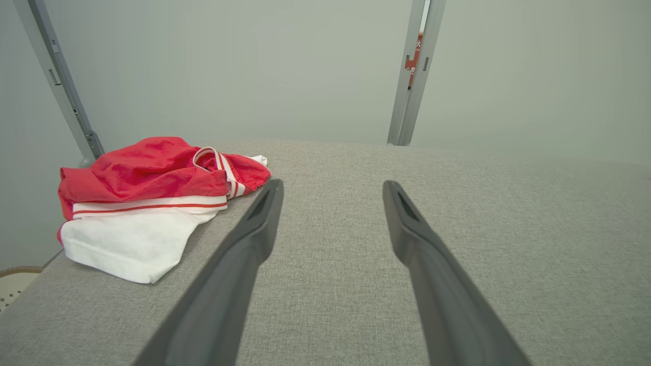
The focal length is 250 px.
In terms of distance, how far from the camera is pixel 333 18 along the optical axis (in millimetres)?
619

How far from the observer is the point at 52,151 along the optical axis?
0.52 m

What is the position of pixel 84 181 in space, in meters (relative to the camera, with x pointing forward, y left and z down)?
(0.250, 0.252, 0.007)

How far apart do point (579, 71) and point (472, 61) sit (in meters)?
0.32

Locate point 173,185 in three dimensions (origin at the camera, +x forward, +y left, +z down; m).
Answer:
(0.280, 0.173, 0.012)

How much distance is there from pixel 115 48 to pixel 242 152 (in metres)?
0.58

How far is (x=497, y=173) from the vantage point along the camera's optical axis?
391mm

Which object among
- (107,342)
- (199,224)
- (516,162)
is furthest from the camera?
(516,162)

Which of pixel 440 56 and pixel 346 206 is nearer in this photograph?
pixel 346 206

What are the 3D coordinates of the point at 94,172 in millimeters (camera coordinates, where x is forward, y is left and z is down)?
(272, 261, -3)

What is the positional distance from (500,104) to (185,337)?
2.955 ft

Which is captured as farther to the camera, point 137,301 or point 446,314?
point 137,301

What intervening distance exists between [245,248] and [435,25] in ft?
2.46

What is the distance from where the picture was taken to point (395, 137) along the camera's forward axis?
78.8 cm

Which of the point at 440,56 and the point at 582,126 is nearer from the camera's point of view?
the point at 440,56

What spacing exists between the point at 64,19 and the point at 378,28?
83.0cm

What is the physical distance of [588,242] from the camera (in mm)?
266

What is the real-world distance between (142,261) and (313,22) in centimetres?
63.1

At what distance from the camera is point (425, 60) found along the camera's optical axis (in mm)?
668

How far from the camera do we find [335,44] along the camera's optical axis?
2.130ft

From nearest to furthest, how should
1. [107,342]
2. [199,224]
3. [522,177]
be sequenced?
[107,342] < [199,224] < [522,177]

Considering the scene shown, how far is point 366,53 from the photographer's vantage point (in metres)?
0.66

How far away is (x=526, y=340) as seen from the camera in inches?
7.25
